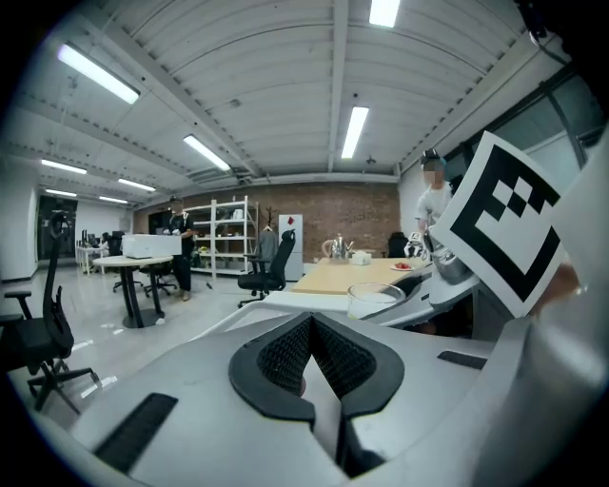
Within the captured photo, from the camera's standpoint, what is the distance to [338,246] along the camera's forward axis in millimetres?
1113

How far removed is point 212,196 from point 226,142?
2.298 meters

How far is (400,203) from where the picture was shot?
340.5 cm

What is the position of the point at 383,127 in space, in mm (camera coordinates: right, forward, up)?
(1272, 1906, 1941)

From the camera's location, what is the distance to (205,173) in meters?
2.988

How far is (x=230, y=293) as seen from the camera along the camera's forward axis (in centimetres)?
226.0

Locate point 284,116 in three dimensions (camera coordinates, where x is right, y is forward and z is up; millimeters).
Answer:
(-385, 1783, 1928)

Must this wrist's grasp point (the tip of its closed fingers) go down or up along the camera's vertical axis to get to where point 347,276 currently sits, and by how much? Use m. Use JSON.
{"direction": "down", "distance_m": 0.121}

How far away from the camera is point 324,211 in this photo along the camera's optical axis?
359.2 cm

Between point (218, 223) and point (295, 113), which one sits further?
point (218, 223)

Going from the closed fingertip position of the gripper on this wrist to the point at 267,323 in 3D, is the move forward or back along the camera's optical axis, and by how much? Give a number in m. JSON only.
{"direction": "back", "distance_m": 0.025}

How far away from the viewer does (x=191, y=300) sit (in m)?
1.788

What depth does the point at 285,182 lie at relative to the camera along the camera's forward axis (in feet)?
11.498

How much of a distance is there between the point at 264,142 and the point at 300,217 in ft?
5.581

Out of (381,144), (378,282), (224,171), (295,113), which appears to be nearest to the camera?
(378,282)

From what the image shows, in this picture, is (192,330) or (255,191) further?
(255,191)

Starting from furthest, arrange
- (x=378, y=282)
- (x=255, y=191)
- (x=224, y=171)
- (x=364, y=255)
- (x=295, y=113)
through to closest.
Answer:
(x=255, y=191) → (x=224, y=171) → (x=295, y=113) → (x=364, y=255) → (x=378, y=282)

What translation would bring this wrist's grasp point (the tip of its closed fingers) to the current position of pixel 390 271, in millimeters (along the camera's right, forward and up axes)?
(470, 661, -122)

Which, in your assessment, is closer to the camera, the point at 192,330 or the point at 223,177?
the point at 192,330

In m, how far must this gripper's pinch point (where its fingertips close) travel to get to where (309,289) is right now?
0.426

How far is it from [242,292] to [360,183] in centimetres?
370.7

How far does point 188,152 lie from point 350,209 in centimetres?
401.7

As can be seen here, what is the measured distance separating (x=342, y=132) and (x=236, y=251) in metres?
3.656

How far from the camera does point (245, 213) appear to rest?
3062 millimetres

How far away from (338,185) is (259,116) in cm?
241.5

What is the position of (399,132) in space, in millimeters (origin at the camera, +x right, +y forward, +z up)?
(1603, 1950, 1949)

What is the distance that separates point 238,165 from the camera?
312.7cm
